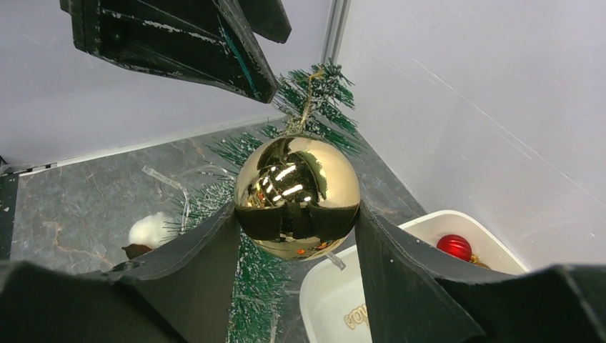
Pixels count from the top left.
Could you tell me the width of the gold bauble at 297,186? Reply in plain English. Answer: Probably around 0.054 m.
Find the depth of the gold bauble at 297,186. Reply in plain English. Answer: 0.125 m or so.
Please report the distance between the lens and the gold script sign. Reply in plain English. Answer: Estimated at 0.474 m.
